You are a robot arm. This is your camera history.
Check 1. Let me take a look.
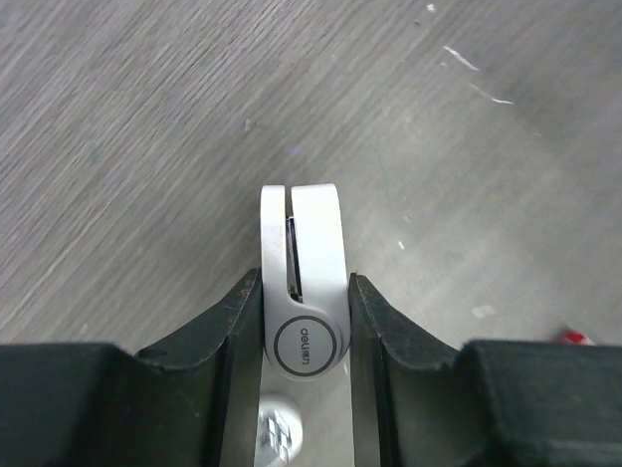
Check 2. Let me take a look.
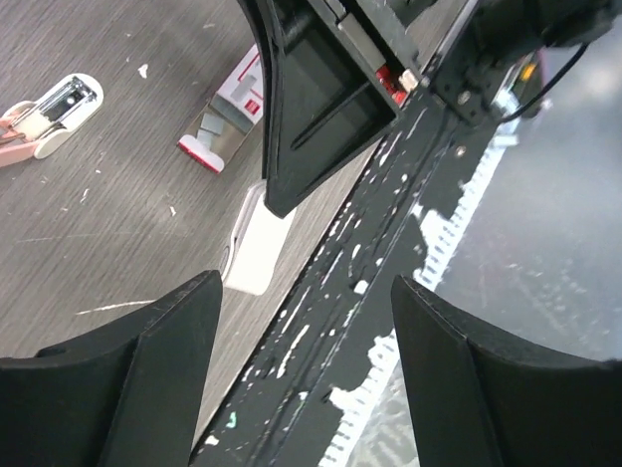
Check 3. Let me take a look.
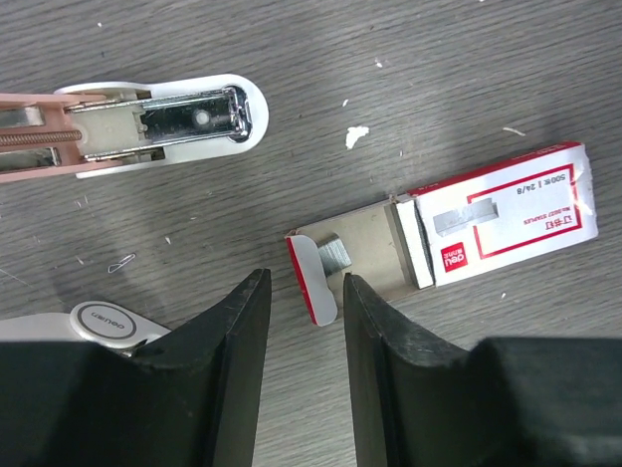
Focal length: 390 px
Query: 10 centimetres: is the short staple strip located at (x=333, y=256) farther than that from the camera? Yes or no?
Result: yes
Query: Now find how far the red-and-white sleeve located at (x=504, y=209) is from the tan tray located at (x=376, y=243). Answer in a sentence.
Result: I get 5 centimetres.
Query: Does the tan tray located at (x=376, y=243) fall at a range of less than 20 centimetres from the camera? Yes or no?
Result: yes
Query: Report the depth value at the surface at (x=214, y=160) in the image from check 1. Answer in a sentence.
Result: The depth is 17 centimetres.
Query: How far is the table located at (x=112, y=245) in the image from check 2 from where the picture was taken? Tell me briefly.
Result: About 28 centimetres.
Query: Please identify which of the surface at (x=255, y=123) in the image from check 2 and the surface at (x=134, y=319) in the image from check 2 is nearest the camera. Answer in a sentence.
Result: That's the surface at (x=134, y=319) in the image from check 2.
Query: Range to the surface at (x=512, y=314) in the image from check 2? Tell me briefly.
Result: About 43 centimetres.
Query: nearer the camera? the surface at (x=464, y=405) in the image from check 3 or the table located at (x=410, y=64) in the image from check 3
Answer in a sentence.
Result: Pretty sure it's the surface at (x=464, y=405) in the image from check 3.
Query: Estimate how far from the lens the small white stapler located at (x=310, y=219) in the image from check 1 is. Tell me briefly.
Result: Roughly 13 centimetres.
